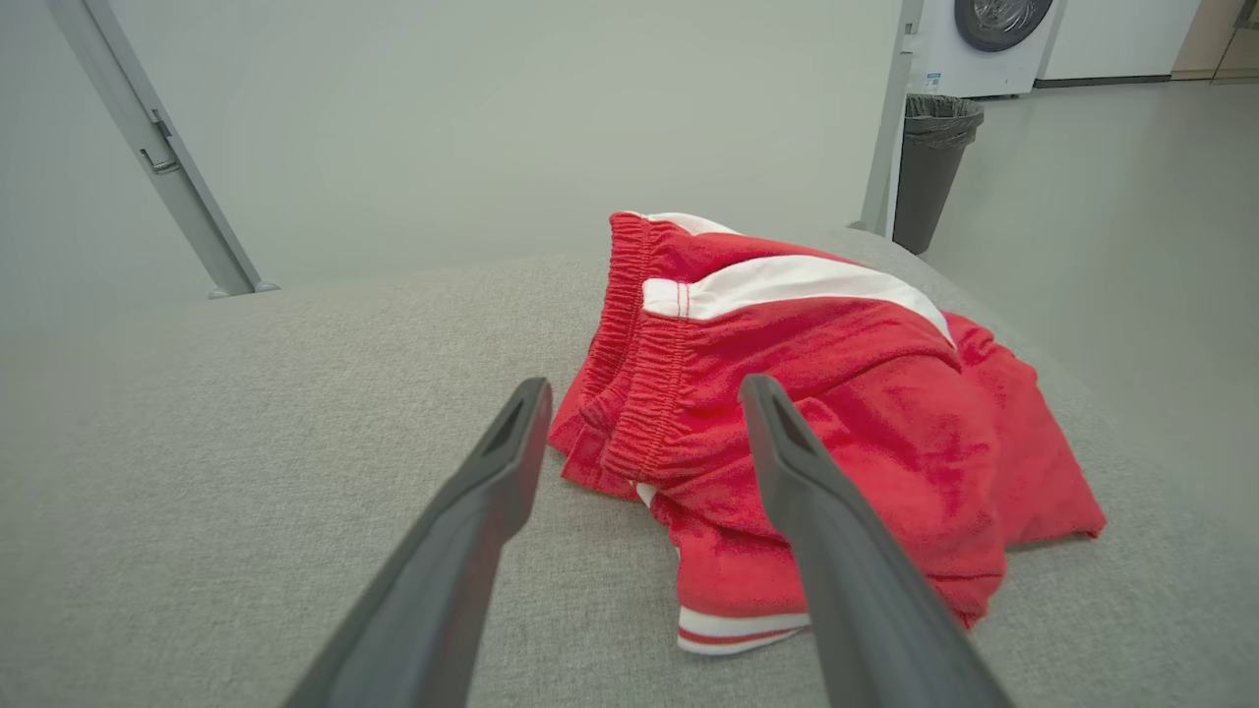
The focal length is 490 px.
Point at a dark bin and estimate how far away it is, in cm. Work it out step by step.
Pixel: (920, 198)
Edges: (931, 237), (946, 97)
Size in the image = √((946 - 931)² + (237 - 97)²) = 141 px
True size ≈ 30.7 cm
Distance = focal length · true size / size in the image = 490 · 30.7 / 141 = 106.7 cm
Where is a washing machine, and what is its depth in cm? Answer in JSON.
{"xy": [981, 35], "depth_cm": 213.0}
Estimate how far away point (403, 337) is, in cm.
31.7
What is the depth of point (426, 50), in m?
0.557
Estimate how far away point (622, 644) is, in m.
0.168
